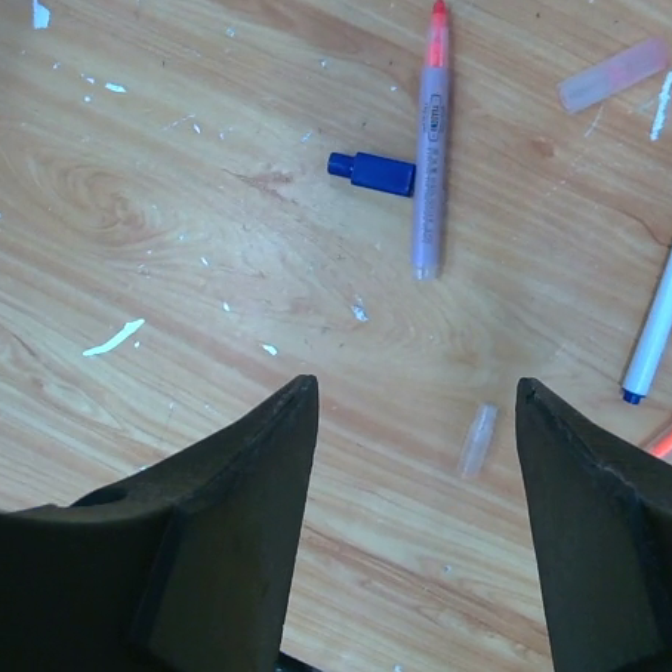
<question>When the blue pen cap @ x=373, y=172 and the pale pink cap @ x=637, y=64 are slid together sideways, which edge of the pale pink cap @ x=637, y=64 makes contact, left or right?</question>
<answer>Left</answer>
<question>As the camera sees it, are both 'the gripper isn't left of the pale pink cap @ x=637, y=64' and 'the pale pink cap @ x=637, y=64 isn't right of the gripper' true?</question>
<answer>No</answer>
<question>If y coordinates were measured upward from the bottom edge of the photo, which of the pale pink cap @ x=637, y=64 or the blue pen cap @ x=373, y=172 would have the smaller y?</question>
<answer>The blue pen cap</answer>
